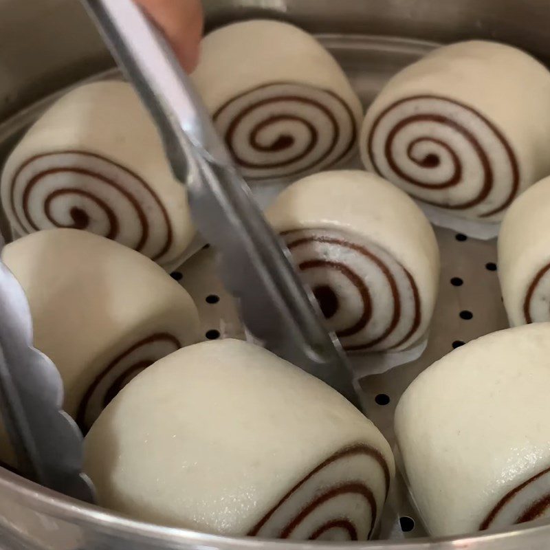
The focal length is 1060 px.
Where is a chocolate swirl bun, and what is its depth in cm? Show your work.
Location: (238, 449)
Endpoints: (95, 425), (392, 474)
Size in the image = √((392 - 95)² + (474 - 425)²) = 301 px
Actual size ≈ 7.5 cm
Distance from the camera = focal length × actual size / size in the image = 1060 × 7.5 / 301 = 26.4 cm
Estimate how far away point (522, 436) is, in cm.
26.4
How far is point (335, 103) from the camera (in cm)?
36.3
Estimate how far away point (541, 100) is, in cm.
34.5
